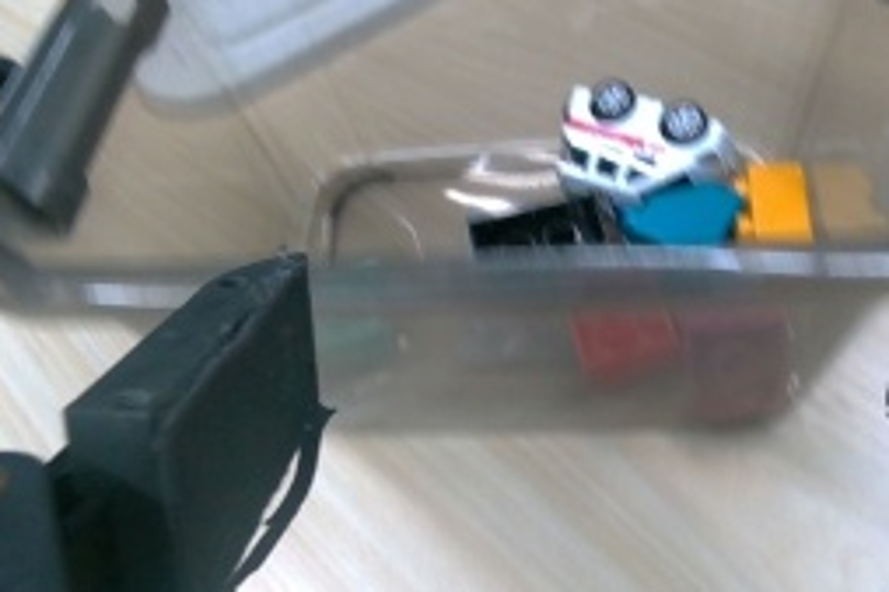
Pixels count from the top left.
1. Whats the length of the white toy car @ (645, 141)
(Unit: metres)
Estimated 0.061 m.
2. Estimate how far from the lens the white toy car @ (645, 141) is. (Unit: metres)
Maybe 0.271 m.
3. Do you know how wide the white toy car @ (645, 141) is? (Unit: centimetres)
Best guess: 3.6 cm.
